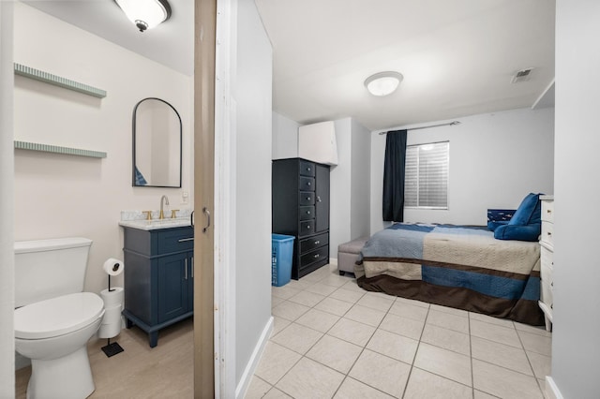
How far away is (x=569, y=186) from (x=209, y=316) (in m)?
1.85

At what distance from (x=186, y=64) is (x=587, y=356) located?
3359mm

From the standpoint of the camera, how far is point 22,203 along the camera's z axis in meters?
1.54

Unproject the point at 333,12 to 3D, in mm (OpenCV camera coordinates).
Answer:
(245, -1376, 1658)

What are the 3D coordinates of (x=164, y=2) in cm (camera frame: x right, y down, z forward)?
(-92, -134, 153)

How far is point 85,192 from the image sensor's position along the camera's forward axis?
1.81 metres

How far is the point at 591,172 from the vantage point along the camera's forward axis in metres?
0.94

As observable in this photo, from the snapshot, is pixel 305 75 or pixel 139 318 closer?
pixel 139 318

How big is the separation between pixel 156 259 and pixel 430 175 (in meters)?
4.39

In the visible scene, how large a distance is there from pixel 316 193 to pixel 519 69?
270 centimetres

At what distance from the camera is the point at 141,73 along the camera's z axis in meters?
2.13

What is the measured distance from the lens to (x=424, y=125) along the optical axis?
416cm

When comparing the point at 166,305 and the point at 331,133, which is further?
the point at 331,133

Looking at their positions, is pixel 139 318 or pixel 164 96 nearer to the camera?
pixel 139 318

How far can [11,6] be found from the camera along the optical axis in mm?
408

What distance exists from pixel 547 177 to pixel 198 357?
16.1ft

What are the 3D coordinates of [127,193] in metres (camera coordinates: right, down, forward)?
(-1.57, -0.06, 2.04)

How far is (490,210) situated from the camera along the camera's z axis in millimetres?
3619

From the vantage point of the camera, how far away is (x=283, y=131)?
12.5ft

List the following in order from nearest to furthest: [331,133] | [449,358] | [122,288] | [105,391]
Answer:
[105,391], [449,358], [122,288], [331,133]

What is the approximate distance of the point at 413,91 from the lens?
2.89 m

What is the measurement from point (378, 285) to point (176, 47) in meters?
3.22

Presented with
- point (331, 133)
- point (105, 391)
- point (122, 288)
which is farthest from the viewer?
point (331, 133)
